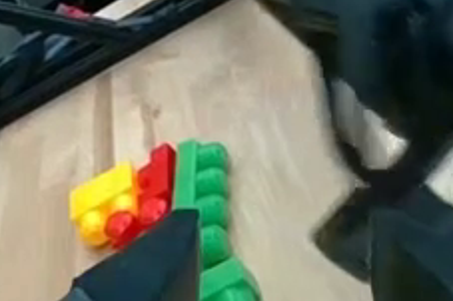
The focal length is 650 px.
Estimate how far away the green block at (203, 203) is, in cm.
51.8
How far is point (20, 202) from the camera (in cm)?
69.3
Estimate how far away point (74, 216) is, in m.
0.561
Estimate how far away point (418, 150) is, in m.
0.251
